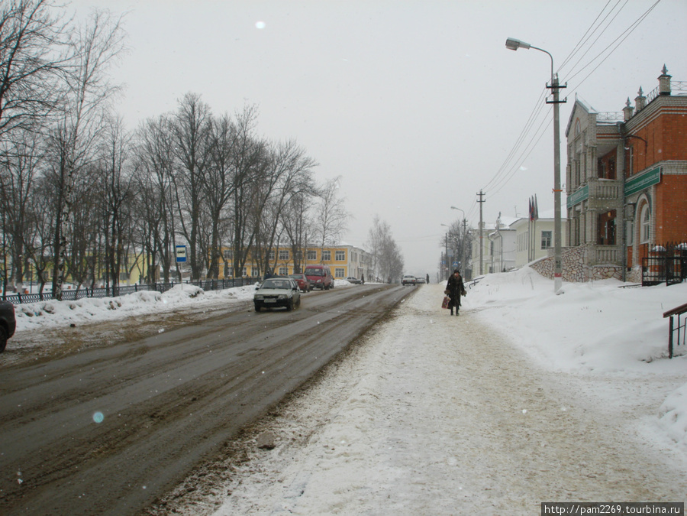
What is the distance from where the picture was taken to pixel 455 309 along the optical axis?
19938 mm

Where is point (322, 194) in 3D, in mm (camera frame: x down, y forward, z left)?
(-6589, 45844, 2183)

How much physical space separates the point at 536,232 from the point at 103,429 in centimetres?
5158

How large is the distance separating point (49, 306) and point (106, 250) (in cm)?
2227

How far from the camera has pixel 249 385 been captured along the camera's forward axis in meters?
7.01

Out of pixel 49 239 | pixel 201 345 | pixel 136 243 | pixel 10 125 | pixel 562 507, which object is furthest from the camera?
pixel 136 243

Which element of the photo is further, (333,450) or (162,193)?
(162,193)

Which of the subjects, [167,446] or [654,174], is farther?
[654,174]

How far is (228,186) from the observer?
126 ft

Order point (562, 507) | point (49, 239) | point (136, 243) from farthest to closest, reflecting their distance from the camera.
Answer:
point (136, 243) > point (49, 239) > point (562, 507)

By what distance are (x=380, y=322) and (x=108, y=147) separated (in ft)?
65.8

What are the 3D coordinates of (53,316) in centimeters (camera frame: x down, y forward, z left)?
(202, 1538, 1011)

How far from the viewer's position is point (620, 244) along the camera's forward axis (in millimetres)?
24422

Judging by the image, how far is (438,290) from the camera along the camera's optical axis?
4172cm

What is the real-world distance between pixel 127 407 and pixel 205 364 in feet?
9.10

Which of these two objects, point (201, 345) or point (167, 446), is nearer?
point (167, 446)

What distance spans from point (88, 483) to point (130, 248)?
7518cm

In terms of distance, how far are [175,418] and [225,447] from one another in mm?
1215

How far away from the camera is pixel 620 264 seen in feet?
78.5

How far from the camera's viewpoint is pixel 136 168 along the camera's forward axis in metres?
41.1

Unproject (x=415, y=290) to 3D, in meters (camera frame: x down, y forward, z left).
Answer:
(3.02, 40.56, -6.64)

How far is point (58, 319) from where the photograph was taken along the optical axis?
15250mm

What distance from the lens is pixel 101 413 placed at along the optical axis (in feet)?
18.1
